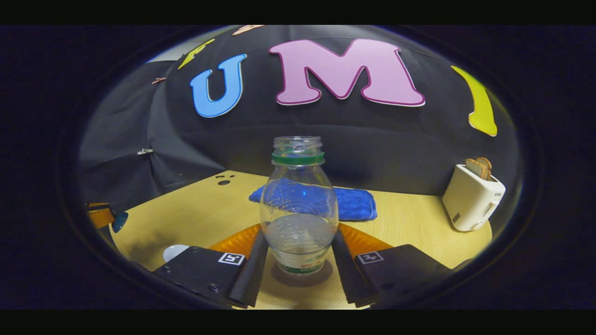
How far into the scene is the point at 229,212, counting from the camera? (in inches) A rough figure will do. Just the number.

15

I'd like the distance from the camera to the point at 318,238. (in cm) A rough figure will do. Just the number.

10

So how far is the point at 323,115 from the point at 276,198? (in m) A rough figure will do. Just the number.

0.35

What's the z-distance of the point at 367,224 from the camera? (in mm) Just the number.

290

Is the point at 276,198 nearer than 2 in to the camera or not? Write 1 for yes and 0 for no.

0

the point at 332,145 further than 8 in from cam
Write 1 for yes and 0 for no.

1

